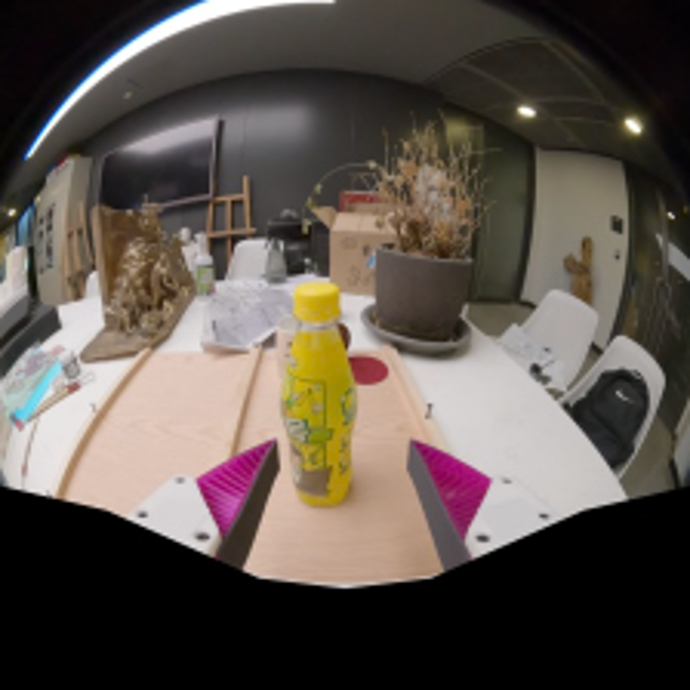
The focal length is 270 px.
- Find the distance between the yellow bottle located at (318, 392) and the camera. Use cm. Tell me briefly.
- Looking through the camera, the yellow bottle located at (318, 392) is about 18.3cm away.
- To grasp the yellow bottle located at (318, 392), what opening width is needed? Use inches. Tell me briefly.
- Measured across, the yellow bottle located at (318, 392) comes to 2.1in.
